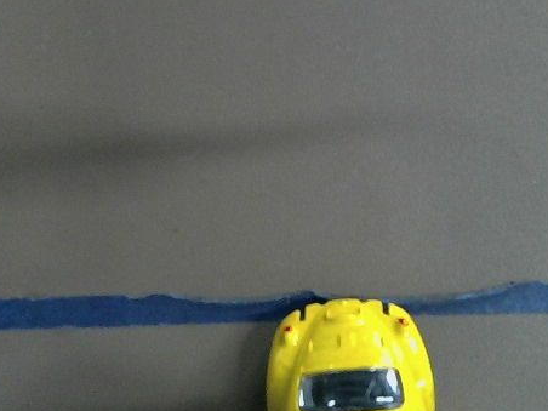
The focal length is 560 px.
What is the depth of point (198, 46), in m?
0.186
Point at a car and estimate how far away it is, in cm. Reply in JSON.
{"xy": [352, 404], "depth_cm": 13.9}
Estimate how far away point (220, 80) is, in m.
0.185
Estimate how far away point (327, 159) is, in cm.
18.2
